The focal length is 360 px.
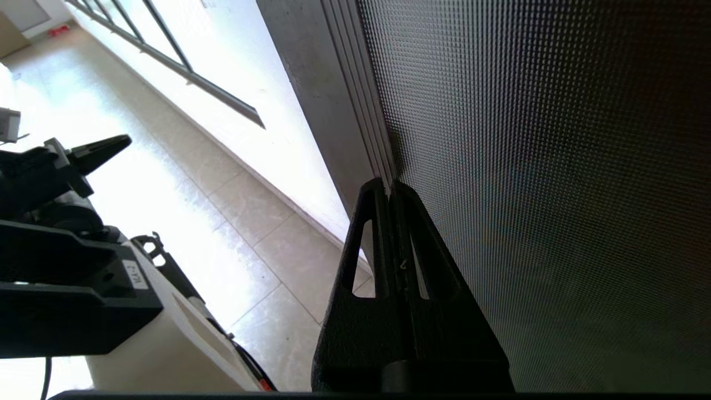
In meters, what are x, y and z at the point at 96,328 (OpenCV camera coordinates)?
(-0.167, 0.083, 0.231)

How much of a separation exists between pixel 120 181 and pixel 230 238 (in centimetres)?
129.4

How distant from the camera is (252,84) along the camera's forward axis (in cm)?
115.7

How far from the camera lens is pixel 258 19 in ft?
2.76

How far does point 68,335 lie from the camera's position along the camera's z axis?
0.724 feet

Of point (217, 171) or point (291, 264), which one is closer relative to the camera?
point (291, 264)

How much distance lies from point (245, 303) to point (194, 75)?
133.7 centimetres

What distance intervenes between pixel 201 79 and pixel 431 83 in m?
1.80

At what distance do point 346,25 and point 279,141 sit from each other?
761 mm

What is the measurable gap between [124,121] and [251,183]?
1904 millimetres

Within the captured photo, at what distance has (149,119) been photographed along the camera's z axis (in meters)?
3.12

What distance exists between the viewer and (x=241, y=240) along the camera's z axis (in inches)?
73.95

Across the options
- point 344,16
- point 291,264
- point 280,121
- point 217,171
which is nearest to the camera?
point 344,16

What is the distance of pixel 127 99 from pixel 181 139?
1.36m

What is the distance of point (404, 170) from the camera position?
2.566ft

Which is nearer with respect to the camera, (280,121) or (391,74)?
(391,74)

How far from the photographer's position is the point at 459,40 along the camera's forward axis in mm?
481

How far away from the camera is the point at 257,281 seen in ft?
5.50

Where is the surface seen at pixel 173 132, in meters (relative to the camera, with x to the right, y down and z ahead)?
(-1.442, -0.530, 2.846)

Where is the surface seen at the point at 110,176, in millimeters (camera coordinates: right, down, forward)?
(-1839, -168, 2687)

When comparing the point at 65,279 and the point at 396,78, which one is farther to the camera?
the point at 396,78

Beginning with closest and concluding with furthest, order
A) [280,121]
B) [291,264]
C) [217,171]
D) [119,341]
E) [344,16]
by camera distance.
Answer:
[119,341], [344,16], [280,121], [291,264], [217,171]

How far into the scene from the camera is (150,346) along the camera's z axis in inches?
9.71
